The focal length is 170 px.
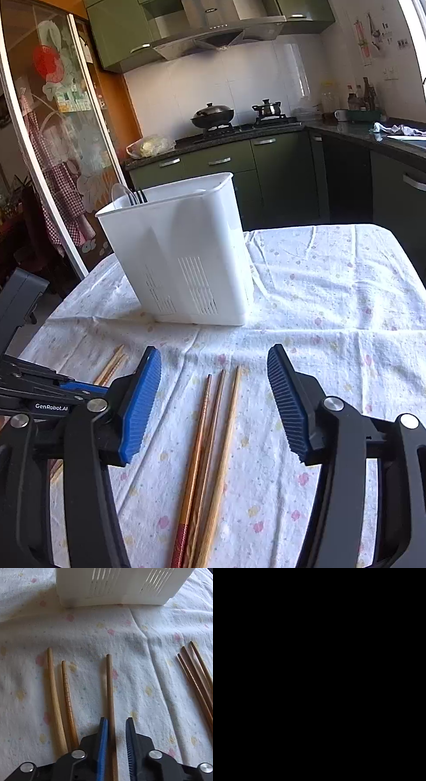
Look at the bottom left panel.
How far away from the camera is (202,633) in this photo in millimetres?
188

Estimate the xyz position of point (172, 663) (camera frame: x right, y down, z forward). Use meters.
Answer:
(0.068, -0.012, 0.162)

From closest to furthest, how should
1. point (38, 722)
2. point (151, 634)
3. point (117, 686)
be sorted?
point (38, 722) < point (117, 686) < point (151, 634)

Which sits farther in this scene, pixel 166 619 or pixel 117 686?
pixel 166 619

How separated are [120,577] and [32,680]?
12.0 cm

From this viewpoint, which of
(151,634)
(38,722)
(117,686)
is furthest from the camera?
(151,634)

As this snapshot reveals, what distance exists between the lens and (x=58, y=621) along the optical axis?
0.153 meters

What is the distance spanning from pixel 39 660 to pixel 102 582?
9.1 cm

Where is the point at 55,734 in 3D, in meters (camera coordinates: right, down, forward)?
(-0.040, 0.046, 0.118)

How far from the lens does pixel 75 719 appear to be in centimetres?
12.6

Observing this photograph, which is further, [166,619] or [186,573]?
[166,619]

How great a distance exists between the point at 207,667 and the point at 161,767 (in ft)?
0.508

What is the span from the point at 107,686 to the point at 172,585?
0.131 m

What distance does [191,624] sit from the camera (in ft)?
0.627

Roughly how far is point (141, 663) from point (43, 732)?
0.107 m

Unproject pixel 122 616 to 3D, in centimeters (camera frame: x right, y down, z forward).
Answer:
(1.6, -6.2, 17.0)

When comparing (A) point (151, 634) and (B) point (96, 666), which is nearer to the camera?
(B) point (96, 666)

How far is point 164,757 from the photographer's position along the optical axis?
71 mm

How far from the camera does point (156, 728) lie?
0.447ft

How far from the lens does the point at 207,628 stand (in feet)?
0.648

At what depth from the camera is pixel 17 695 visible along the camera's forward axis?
123 mm

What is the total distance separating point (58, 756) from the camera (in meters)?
0.113

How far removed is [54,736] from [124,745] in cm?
5.8
